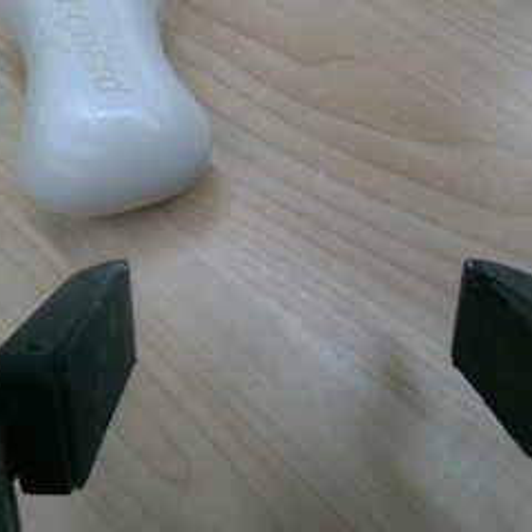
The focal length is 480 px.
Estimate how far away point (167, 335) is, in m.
0.126
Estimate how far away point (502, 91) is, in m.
0.157
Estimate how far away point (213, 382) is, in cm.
12.2
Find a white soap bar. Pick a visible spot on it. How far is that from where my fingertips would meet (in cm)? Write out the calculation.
Where the fingertips would meet: pixel (294, 293), depth ≈ 11.2 cm
White soap bar: pixel (114, 138), depth ≈ 11.8 cm
Forward = object depth - fingertip depth = 11.8 - 11.2 = 0.6 cm
Right of the fingertips ≈ -4.4 cm
Down from the fingertips ≈ -3.8 cm
Total distance = √(forward² + right² + down²) = √(0.6² + (-4.4)² + (-3.8)²) = 5.8 cm
